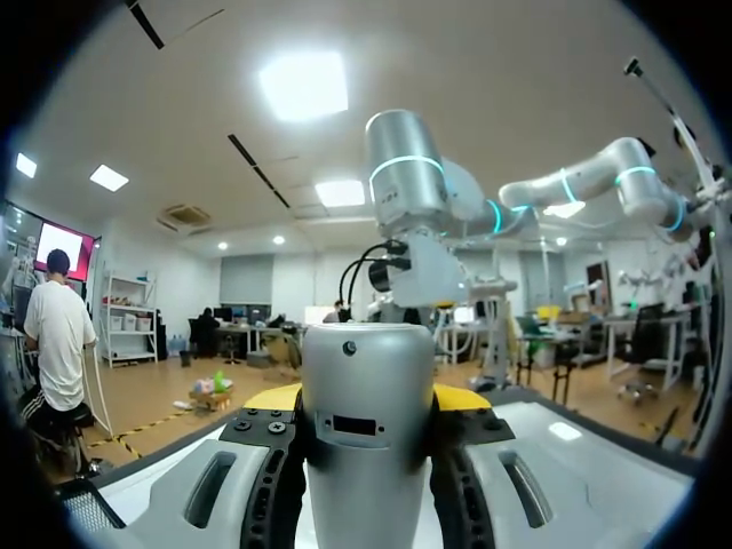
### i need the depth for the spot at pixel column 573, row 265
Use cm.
369.5

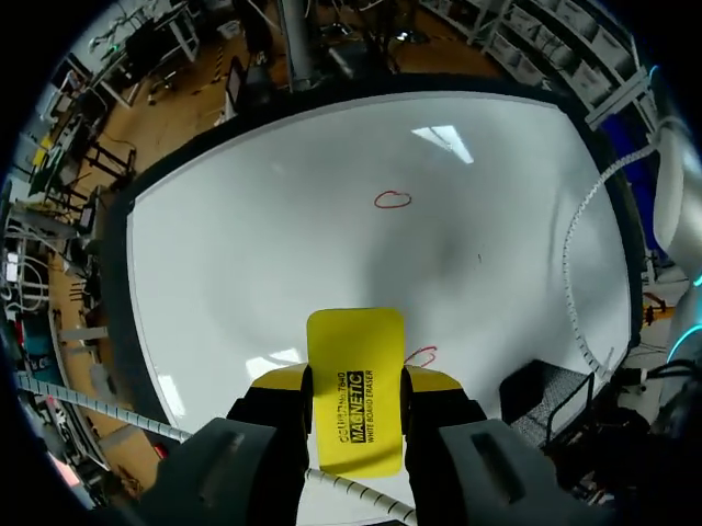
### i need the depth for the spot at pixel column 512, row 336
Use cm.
21.7

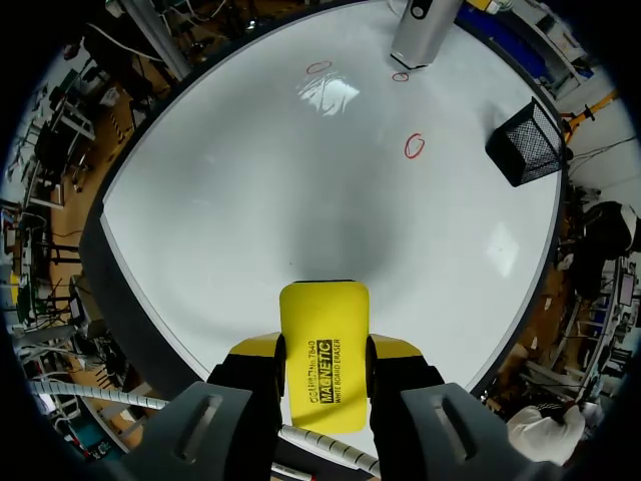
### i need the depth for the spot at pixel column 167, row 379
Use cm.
17.7

